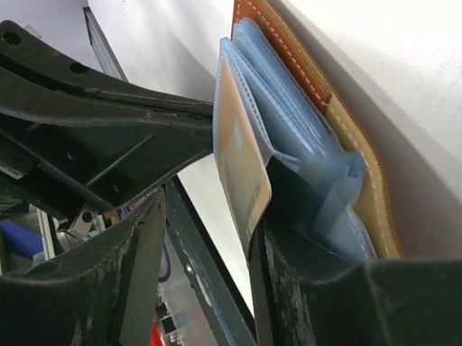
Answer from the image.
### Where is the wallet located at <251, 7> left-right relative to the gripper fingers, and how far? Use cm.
Right 1.7 cm

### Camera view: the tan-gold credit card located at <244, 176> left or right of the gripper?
Right

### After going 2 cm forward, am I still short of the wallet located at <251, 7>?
Yes

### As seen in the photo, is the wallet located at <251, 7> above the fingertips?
Yes

